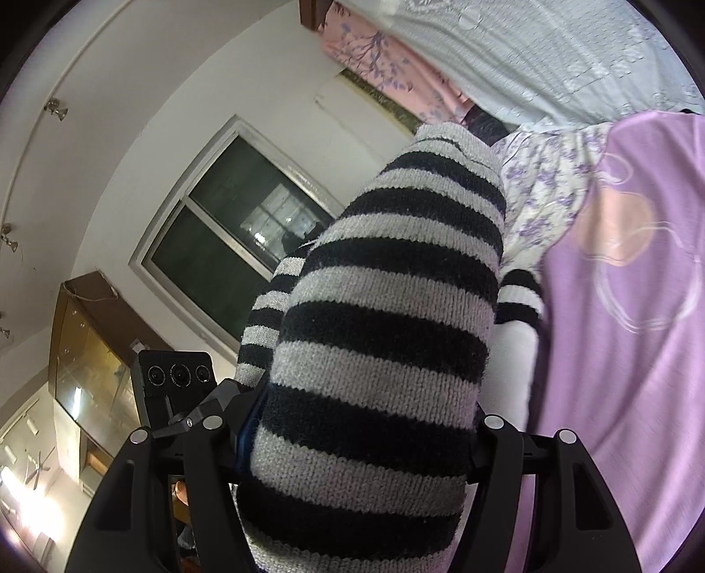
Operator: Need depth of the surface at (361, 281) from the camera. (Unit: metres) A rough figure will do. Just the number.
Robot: 0.09
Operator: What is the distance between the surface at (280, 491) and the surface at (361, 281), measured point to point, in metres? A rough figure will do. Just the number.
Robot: 0.07
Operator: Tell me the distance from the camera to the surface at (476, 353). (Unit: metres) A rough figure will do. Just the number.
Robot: 0.08
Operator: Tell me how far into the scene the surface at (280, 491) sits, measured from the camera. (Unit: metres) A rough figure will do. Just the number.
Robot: 0.07
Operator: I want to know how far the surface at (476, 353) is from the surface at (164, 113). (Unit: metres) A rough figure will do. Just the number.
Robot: 1.92
